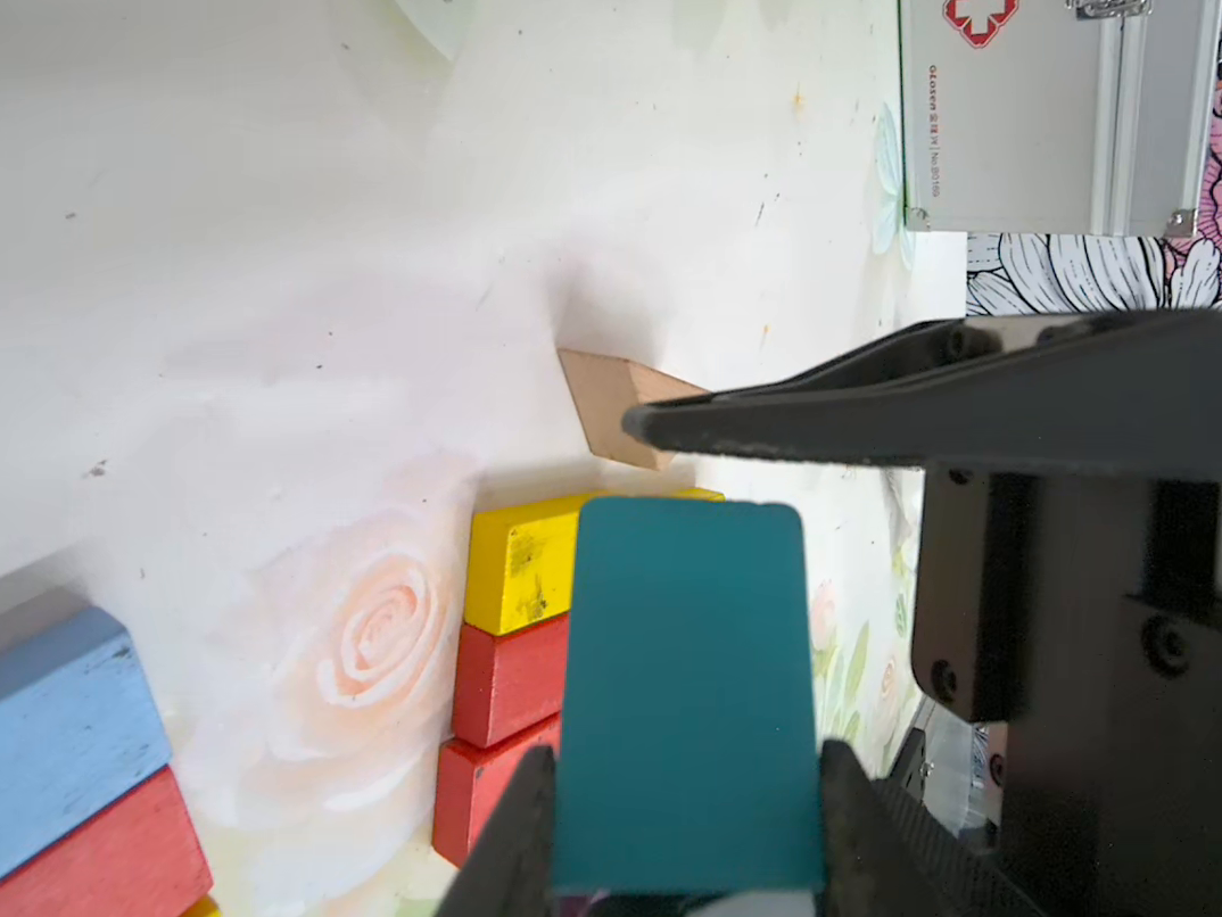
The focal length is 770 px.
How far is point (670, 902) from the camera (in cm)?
10.8
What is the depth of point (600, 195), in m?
0.255
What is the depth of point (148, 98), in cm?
14.5
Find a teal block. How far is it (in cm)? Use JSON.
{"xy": [690, 809], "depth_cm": 9.0}
